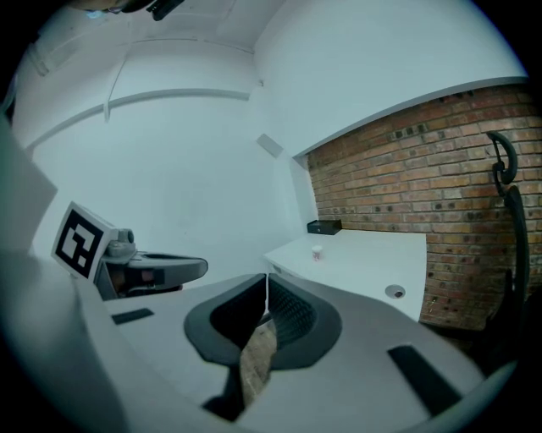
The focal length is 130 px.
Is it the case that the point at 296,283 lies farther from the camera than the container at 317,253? No.
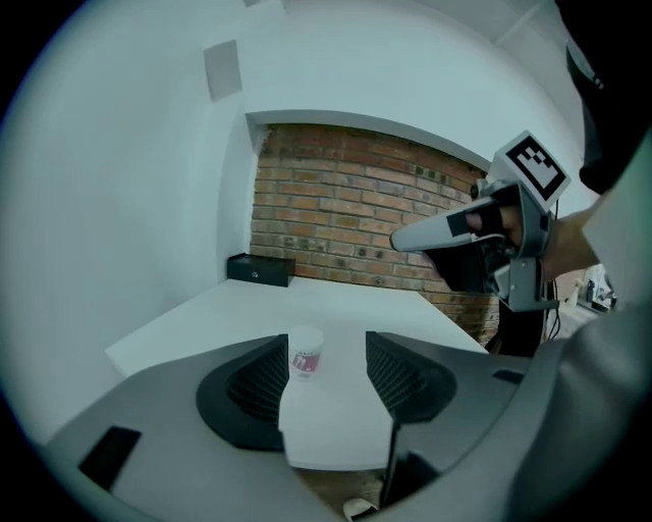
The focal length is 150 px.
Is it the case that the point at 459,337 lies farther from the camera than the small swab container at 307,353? Yes.
